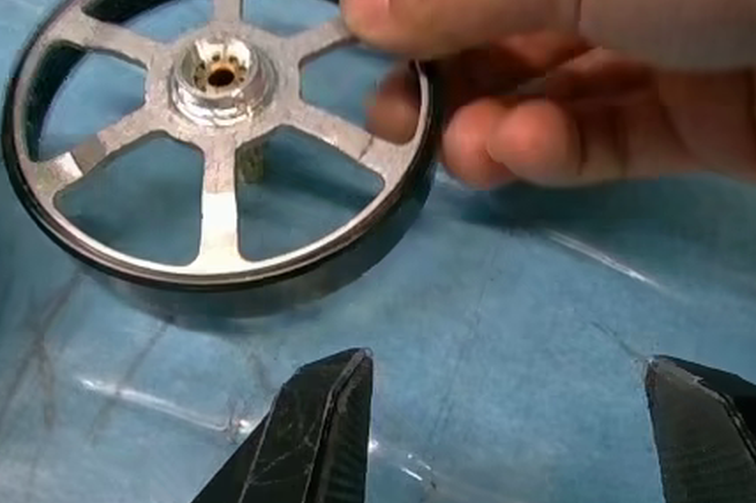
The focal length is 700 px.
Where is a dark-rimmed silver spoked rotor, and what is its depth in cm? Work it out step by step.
Location: (223, 83)
Opposite edges: (8, 94), (433, 137)
Size in the image = √((433 − 8)² + (137 − 94)²) = 427 px
Real size ≈ 8.1 cm
Depth = focal length × real size ÷ size in the image = 700 × 8.1 ÷ 427 = 13.3 cm
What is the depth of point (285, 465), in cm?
7.1
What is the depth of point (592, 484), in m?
0.138
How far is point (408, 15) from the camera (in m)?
0.114
